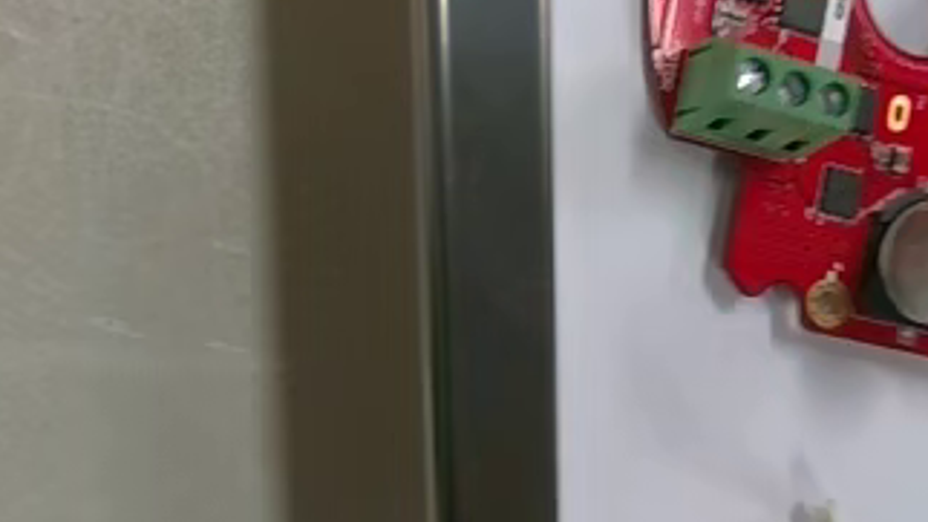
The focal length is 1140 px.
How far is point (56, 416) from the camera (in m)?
0.109
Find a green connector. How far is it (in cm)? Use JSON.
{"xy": [724, 93], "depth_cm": 12.4}
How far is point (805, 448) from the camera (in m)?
0.153
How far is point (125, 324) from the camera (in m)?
0.111
